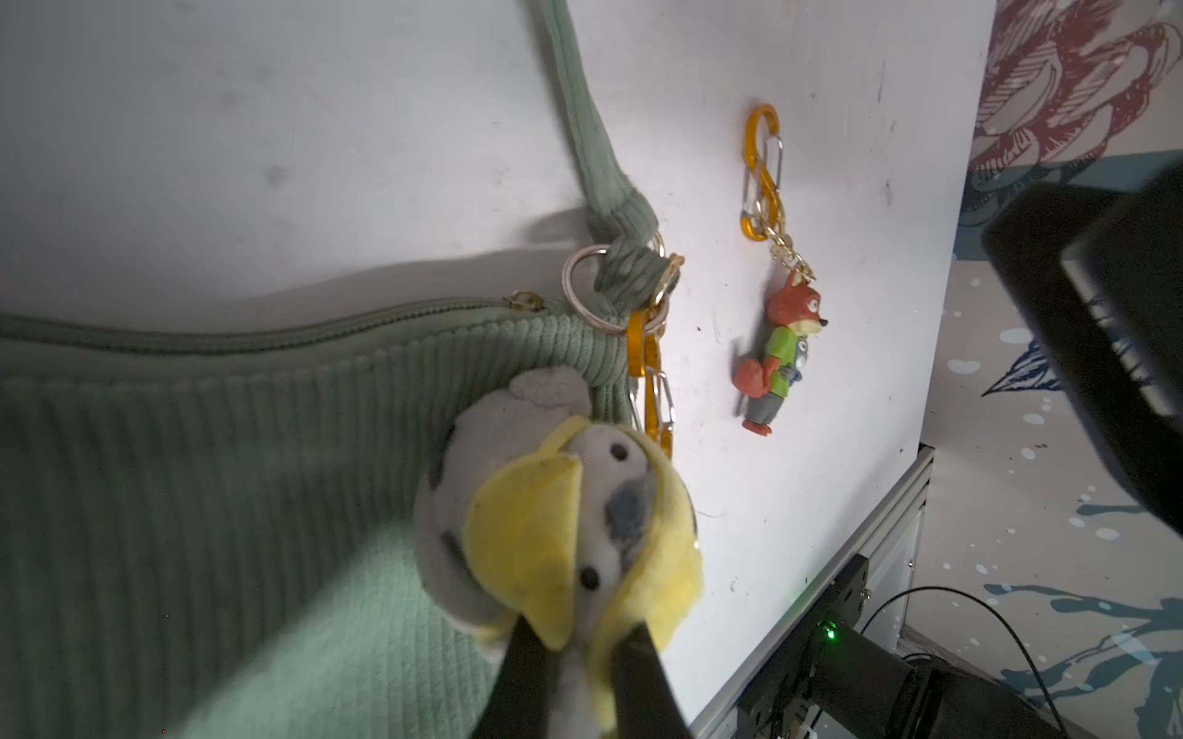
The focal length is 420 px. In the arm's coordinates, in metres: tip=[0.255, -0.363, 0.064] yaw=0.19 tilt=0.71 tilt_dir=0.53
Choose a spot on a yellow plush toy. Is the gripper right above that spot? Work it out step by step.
Yellow plush toy: pixel (544, 512)
Spot straight below the gripper: (489, 501)
Error right in the picture ≈ -0.014 m, after correcting for the viewing angle (in raw pixels, the point is right of the landing spot)
Error up in the picture ≈ 0.028 m, after correcting for the viewing angle (in raw pixels, the point is below the landing spot)
Picture right, in the arm's axes = (cos(yaw), sin(yaw)) = (cos(0.19), sin(0.19)) = (0.982, 0.189)
Picture up, in the arm's axes = (-sin(yaw), cos(yaw)) = (-0.189, 0.982)
Move = error right × picture right + error up × picture up = -0.014 × (0.982, 0.189) + 0.028 × (-0.189, 0.982) = (-0.019, 0.025) m
Goal = tip + move = (0.255, -0.363) + (-0.019, 0.025) = (0.236, -0.338) m
Distance to move = √((-0.019)² + 0.025²) = 0.031 m
Lined up (within 0.02 m)? 0.031 ≥ 0.02, so no
